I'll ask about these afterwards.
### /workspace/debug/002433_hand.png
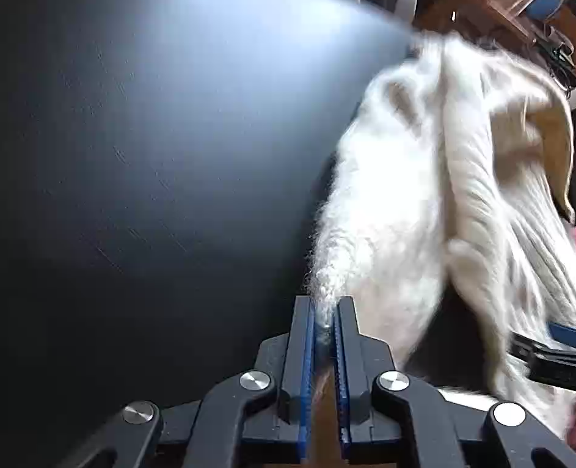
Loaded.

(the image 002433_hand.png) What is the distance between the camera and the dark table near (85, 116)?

~201 millimeters.

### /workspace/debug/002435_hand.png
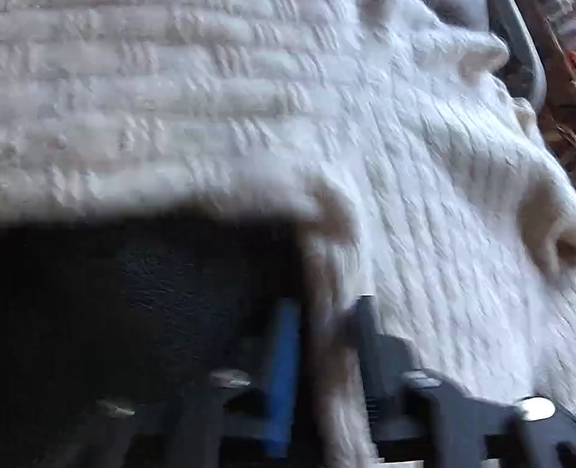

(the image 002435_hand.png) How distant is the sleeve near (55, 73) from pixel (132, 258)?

~67 millimeters.

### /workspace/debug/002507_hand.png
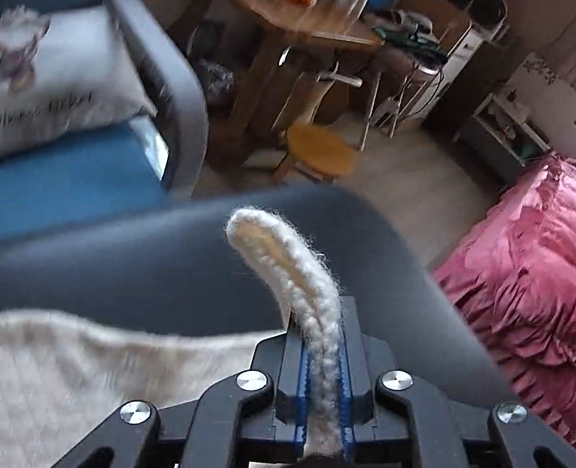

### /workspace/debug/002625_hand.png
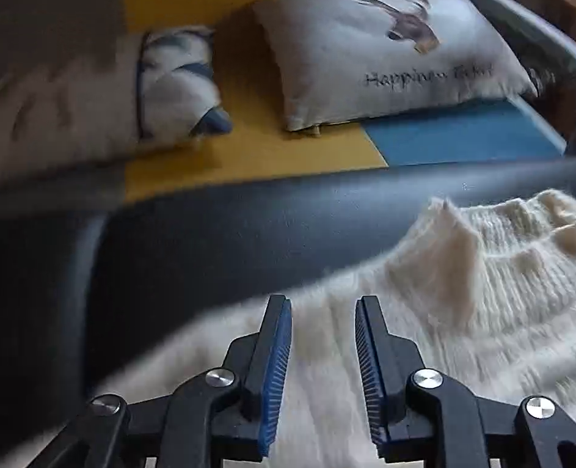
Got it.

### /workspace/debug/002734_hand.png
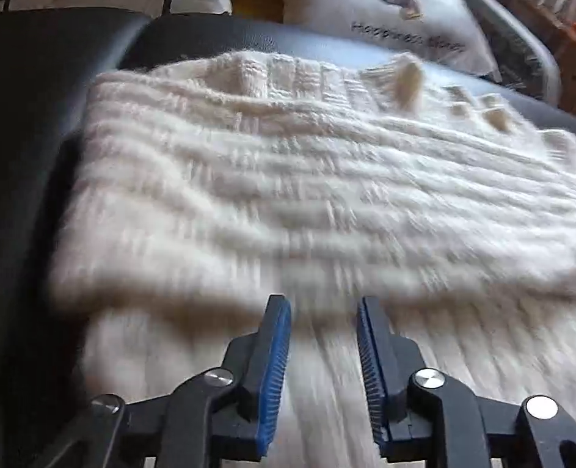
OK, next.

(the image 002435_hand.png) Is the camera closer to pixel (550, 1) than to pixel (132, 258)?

No.

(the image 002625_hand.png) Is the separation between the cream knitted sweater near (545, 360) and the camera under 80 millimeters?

No.

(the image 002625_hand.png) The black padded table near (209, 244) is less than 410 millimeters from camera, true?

Yes.

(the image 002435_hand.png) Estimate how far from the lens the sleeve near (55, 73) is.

~98 millimeters.

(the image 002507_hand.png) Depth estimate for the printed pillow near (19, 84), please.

~512 millimeters.

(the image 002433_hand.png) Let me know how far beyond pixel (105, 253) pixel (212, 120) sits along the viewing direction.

~60 millimeters.

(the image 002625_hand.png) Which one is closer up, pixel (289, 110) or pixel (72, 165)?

Pixel (72, 165).

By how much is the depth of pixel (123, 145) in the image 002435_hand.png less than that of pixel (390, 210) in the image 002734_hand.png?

60 millimeters.

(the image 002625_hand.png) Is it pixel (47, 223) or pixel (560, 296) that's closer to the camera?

Pixel (560, 296).

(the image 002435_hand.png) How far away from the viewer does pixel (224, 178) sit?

~119 millimeters.

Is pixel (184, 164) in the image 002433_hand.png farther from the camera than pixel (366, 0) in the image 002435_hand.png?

Yes.

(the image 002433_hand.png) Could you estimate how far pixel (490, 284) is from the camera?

~195 millimeters.

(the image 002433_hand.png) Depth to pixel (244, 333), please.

~203 millimeters.

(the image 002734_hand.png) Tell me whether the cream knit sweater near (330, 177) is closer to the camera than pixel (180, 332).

No.

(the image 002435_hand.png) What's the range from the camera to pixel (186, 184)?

~113 millimeters.

